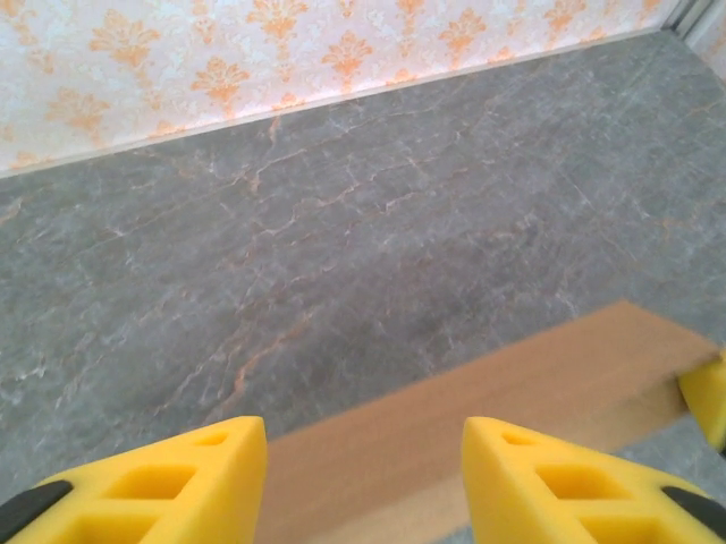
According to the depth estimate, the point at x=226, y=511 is 7 centimetres from the camera.
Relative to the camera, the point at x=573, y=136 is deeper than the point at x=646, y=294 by 9 centimetres.
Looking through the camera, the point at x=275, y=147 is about 48 centimetres away.
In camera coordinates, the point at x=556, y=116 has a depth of 52 centimetres.
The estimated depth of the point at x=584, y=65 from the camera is 56 centimetres.
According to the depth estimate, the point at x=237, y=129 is 49 centimetres from the camera.
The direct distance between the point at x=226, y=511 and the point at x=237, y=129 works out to 47 centimetres.
